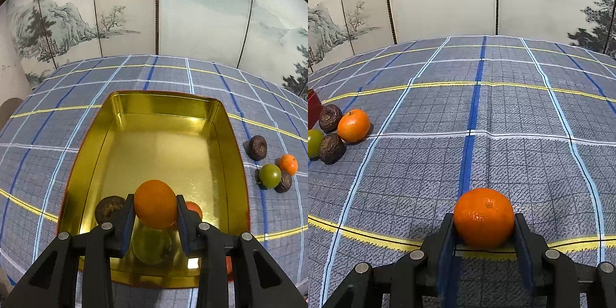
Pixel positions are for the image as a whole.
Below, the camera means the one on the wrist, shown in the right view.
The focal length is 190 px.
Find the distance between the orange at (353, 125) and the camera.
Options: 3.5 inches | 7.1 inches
7.1 inches
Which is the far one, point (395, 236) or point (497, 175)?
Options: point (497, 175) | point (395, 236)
point (497, 175)
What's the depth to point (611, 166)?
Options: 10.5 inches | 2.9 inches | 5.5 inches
5.5 inches
